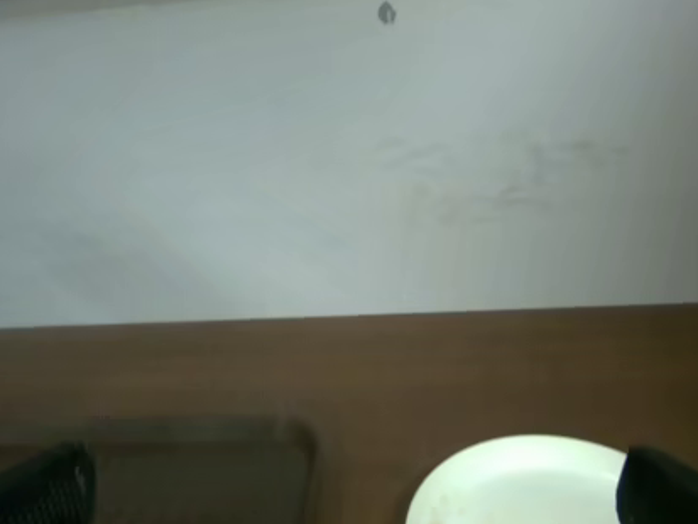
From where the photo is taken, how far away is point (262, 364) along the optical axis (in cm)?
58.2

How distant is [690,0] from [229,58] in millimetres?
446

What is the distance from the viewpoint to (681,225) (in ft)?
1.91

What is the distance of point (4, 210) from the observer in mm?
660

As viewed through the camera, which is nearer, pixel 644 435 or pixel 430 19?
pixel 644 435

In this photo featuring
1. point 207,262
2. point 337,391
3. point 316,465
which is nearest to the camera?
point 316,465

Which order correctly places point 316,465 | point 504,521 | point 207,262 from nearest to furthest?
point 504,521 → point 316,465 → point 207,262

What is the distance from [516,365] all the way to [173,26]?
1.594 ft

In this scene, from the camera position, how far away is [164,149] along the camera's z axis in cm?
61.1

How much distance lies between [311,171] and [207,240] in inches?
6.03

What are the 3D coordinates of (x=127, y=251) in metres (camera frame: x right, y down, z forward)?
(-0.267, -0.013, 0.663)

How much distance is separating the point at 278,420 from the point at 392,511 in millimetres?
130

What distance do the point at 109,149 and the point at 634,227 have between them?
58.6cm

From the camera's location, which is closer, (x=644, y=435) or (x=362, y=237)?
(x=644, y=435)

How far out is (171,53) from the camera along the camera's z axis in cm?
57.1

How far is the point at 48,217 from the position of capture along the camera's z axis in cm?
65.7

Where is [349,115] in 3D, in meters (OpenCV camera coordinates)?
(0.000, -0.153, 0.576)

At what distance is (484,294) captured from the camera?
0.64 metres

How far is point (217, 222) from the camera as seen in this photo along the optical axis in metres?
0.64

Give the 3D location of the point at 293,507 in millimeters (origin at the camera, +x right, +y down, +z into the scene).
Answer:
(-40, 178, 393)

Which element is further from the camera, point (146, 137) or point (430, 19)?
point (146, 137)

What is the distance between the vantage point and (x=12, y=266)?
2.255ft

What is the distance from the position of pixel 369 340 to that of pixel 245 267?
17.2 cm
